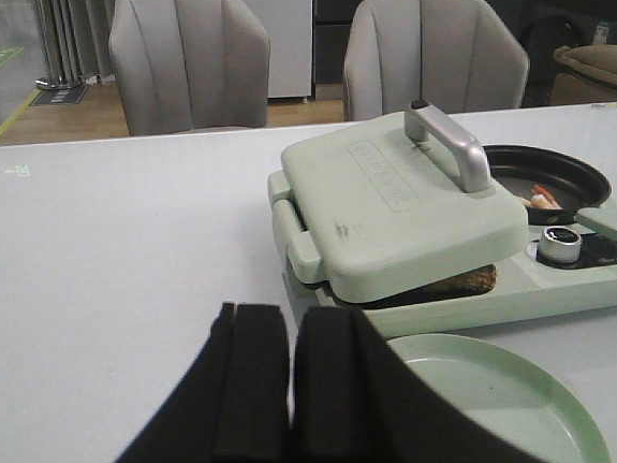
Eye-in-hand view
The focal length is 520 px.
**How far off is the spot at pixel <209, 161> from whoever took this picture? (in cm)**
About 80.7 cm.

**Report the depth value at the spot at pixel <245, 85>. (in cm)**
About 169.1 cm.

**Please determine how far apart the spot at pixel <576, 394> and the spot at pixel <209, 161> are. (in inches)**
About 22.7 in.

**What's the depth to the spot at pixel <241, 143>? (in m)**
About 0.870 m.

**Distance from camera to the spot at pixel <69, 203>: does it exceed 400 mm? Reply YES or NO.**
YES.

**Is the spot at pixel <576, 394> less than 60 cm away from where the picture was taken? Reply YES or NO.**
YES.

